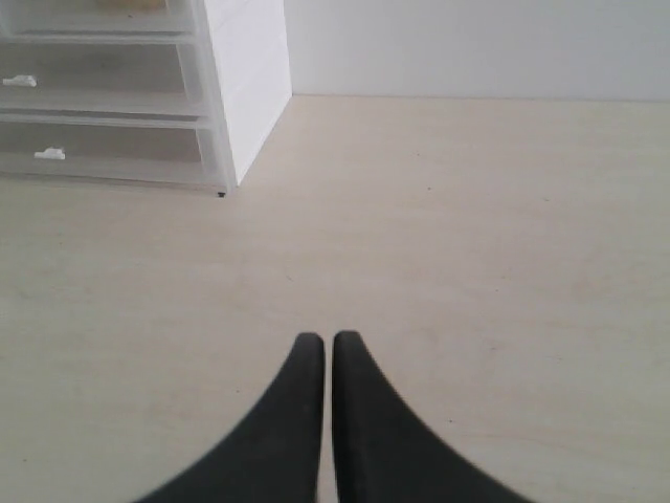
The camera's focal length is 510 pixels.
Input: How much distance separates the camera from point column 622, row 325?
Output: 345 millimeters
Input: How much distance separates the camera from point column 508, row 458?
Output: 275 millimeters
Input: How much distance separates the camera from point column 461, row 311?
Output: 361 millimeters
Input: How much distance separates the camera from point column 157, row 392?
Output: 319 millimeters
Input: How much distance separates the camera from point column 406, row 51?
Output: 640 millimeters
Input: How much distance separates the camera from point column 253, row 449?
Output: 72 millimeters
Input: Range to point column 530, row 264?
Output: 398 millimeters
